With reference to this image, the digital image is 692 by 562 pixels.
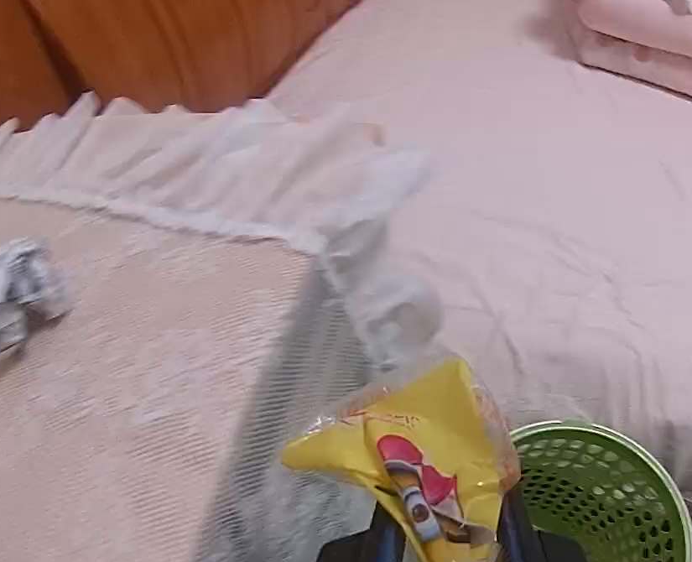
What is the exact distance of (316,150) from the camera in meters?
0.290

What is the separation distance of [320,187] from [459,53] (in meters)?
0.931

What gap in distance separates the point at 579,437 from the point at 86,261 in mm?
479

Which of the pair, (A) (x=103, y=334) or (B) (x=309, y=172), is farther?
(B) (x=309, y=172)

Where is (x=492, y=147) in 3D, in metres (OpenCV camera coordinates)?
(0.233, -0.229, 0.819)

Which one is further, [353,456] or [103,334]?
[103,334]

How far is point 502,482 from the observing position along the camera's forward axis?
0.108 metres

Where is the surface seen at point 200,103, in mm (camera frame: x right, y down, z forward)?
(-236, -283, 762)

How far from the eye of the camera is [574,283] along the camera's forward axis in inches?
24.77

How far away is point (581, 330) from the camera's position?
580 mm

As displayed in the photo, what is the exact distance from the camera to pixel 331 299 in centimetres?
26.6

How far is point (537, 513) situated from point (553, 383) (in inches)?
9.07

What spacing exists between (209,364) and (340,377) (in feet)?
0.278

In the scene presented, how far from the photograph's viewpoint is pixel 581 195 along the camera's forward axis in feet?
2.429

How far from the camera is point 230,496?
19.1 centimetres

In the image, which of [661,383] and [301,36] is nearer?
[661,383]

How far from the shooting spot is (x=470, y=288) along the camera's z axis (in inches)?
24.81
